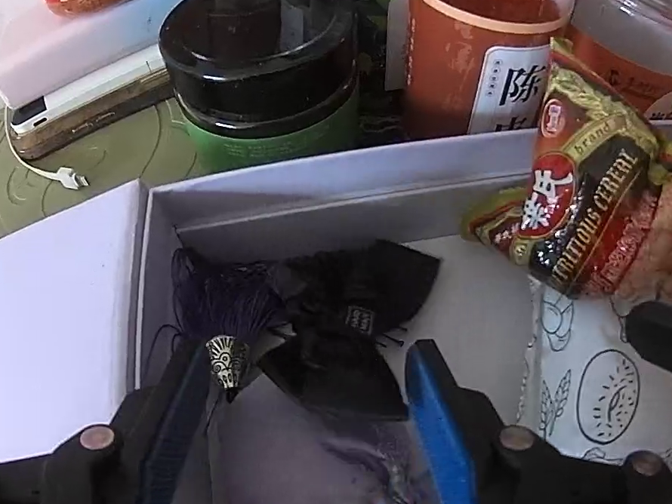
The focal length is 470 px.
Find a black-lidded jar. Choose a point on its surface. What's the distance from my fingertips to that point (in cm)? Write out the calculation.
Where the fingertips would meet: pixel (307, 341), depth ≈ 13.1 cm
Black-lidded jar: pixel (258, 53), depth ≈ 14.3 cm
Forward = object depth - fingertip depth = 14.3 - 13.1 = 1.2 cm
Right of the fingertips ≈ -1.6 cm
Down from the fingertips ≈ -8.9 cm
Straight-line distance = √(forward² + right² + down²) = √(1.2² + (-1.6)² + (-8.9)²) = 9.1 cm
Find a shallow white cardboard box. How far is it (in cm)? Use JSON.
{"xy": [14, 349], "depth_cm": 12.5}
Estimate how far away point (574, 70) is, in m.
0.12
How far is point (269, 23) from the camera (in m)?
0.15
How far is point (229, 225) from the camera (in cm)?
15.8
